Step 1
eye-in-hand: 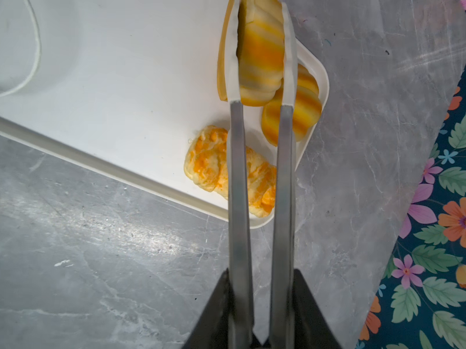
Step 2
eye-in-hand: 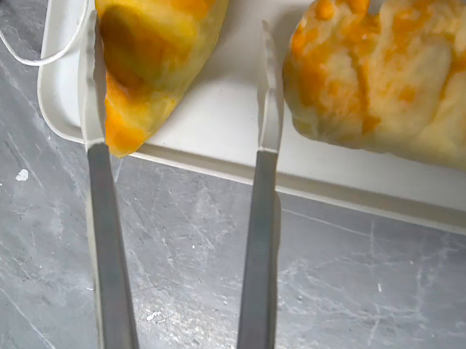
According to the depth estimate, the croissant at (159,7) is 177 mm from the camera.
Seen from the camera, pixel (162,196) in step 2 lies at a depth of 243 mm.
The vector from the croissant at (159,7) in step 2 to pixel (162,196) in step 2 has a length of 106 mm.
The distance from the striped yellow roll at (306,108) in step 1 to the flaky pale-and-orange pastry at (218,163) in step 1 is 108 mm.
